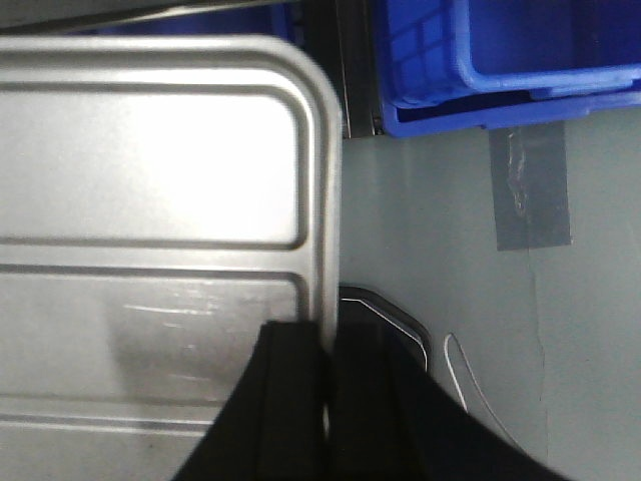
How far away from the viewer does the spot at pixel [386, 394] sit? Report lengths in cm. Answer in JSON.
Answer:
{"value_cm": 9.2}
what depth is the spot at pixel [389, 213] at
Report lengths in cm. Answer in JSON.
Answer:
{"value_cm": 101.7}
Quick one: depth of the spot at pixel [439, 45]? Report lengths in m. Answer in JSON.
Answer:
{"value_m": 0.465}
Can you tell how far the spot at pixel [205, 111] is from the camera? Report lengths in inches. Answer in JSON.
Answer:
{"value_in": 5.1}
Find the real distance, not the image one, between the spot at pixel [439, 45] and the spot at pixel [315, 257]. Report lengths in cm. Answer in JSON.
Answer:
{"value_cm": 39.2}
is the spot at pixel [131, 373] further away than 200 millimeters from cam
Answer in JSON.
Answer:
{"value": false}
